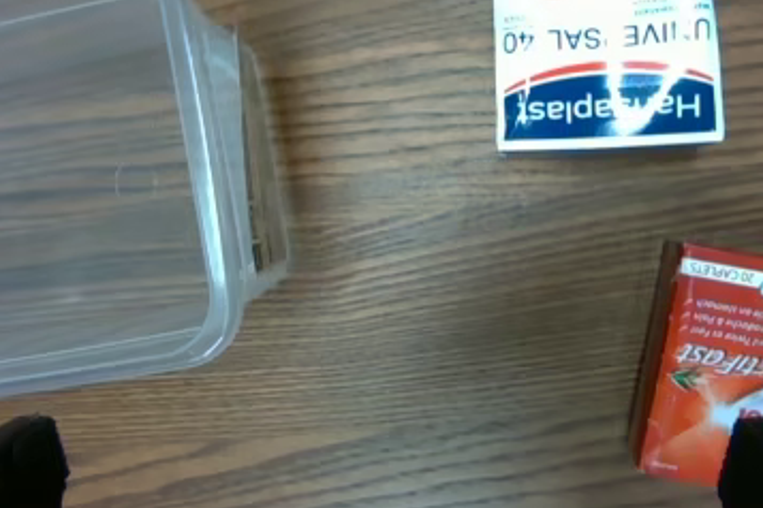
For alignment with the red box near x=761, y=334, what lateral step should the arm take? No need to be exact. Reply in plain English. The off-center distance of the red box near x=761, y=334 from the gripper centerline is 0.13 m to the right.
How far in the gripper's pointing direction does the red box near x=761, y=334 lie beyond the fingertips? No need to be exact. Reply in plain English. Ignoring sideways offset, the red box near x=761, y=334 is ahead of the fingertips along the tool axis by 0.13 m.
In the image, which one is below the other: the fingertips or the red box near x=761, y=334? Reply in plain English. The fingertips appear below the red box near x=761, y=334 in the image.
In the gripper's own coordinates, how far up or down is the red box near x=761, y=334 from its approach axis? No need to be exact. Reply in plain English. In the gripper's frame, the vertical correction needed to align with the red box near x=761, y=334 is 0.07 m down.
